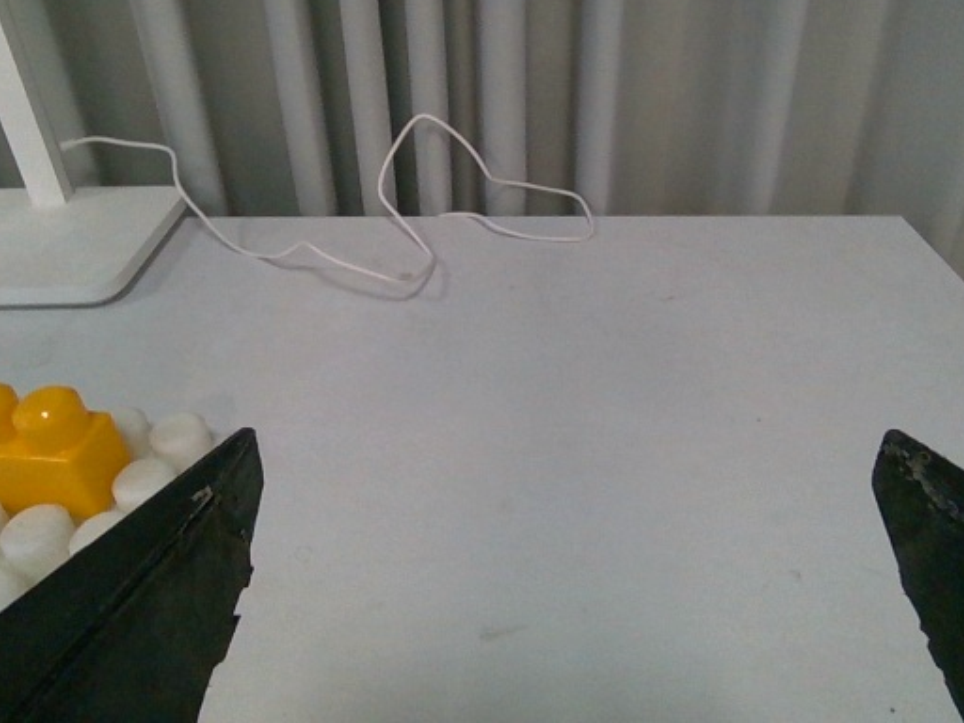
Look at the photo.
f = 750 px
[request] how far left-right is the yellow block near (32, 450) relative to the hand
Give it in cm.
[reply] left 19.1
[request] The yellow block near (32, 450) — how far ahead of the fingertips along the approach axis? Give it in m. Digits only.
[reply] 0.145
